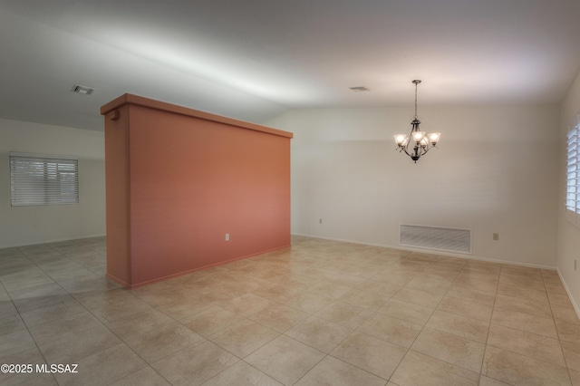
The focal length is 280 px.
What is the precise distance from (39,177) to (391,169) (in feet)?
25.5

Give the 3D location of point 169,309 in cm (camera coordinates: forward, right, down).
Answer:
(302, -129, 125)

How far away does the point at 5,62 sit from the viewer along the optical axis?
3.80m

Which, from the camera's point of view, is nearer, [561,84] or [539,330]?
[539,330]

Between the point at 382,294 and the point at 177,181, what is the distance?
10.4ft

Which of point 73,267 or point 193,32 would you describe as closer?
point 193,32

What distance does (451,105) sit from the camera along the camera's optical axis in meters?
5.17

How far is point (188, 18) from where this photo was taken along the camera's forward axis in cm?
279

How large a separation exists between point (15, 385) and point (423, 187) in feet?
19.7

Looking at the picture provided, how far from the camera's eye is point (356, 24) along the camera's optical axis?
2.62m

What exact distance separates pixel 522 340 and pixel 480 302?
0.84 metres

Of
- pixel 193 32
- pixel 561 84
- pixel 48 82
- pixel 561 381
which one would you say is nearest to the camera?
pixel 561 381

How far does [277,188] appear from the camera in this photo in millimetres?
5855

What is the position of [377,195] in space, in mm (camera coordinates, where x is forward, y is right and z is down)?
(6145, 1909, 49)

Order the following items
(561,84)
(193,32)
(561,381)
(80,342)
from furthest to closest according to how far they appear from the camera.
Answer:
(561,84) > (193,32) > (80,342) > (561,381)

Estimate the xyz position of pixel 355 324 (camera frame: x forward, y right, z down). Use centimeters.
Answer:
(270, 63, 126)

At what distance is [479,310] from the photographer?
3045 mm

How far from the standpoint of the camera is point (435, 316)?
2887mm

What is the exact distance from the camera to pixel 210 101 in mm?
5828

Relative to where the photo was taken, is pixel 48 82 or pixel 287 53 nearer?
pixel 287 53

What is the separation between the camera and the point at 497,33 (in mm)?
2504

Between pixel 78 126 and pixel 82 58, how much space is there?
344 centimetres

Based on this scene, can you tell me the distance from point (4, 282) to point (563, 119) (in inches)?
328
